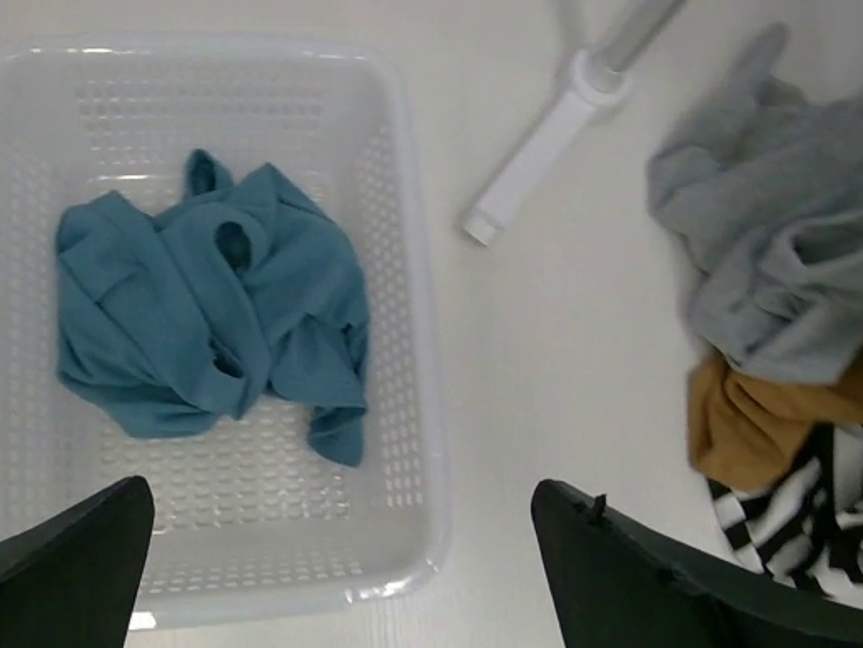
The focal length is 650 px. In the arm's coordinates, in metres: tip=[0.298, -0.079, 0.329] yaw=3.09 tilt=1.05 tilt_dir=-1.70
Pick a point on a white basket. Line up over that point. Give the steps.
White basket: at (266, 530)
Spot straight below the gripper: (295, 511)
Gap right in the picture ≈ -0.020 m
Gap up in the picture ≈ -0.013 m
Picture right, in the arm's axes = (cos(yaw), sin(yaw)) = (cos(3.09), sin(3.09)) = (-0.999, 0.052)
Picture up, in the arm's axes = (-sin(yaw), cos(yaw)) = (-0.052, -0.999)
Move = gap right * picture right + gap up * picture up = -0.020 * (-0.999, 0.052) + (-0.013) * (-0.052, -0.999) = (0.021, 0.012) m
Target = tip + move = (0.298, -0.079) + (0.021, 0.012) = (0.319, -0.067) m
Distance to move = sqrt(0.021^2 + 0.012^2) = 0.024 m
Lined up before the move (within 0.02 m)? 0.024 >= 0.02, so no
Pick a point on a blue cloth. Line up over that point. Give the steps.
Blue cloth: at (217, 301)
Spot straight below the gripper: (295, 511)
Gap right in the picture ≈ -0.056 m
Gap up in the picture ≈ 0.136 m
Picture right, in the arm's axes = (cos(yaw), sin(yaw)) = (cos(3.09), sin(3.09)) = (-0.999, 0.052)
Picture up, in the arm's axes = (-sin(yaw), cos(yaw)) = (-0.052, -0.999)
Move = gap right * picture right + gap up * picture up = -0.056 * (-0.999, 0.052) + 0.136 * (-0.052, -0.999) = (0.049, -0.139) m
Target = tip + move = (0.298, -0.079) + (0.049, -0.139) = (0.347, -0.218) m
Distance to move = sqrt(0.049^2 + (-0.139)^2) = 0.147 m
Lined up before the move (within 0.02 m)? 0.147 >= 0.02, so no
